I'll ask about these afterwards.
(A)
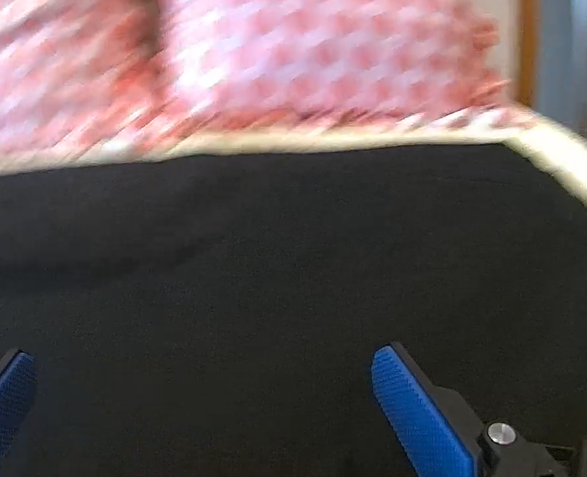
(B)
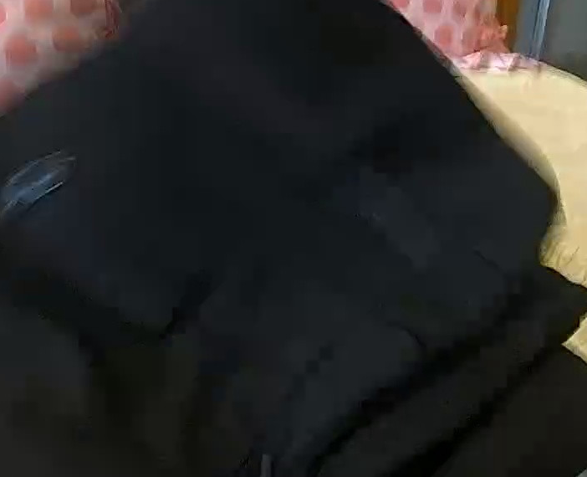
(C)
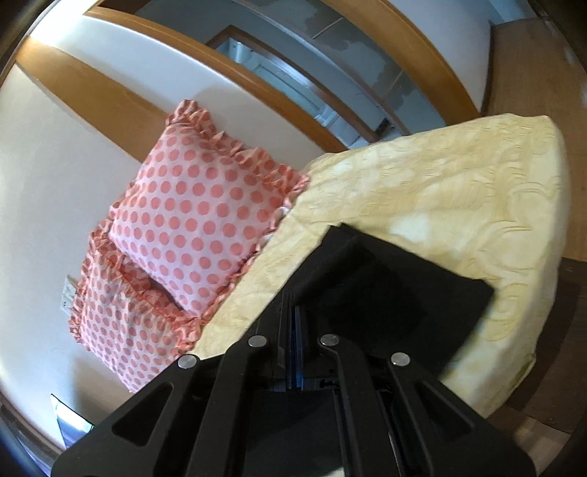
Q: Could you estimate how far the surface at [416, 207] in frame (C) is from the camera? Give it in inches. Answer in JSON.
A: {"result_in": 6.8}
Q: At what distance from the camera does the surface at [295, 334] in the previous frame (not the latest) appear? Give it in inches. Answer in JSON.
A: {"result_in": 5.5}
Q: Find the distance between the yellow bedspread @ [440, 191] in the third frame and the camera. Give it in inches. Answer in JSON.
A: {"result_in": 6.1}
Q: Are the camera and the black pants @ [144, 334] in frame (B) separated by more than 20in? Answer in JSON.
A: {"result": false}
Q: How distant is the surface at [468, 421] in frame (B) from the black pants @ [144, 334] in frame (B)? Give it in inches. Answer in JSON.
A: {"result_in": 4.1}
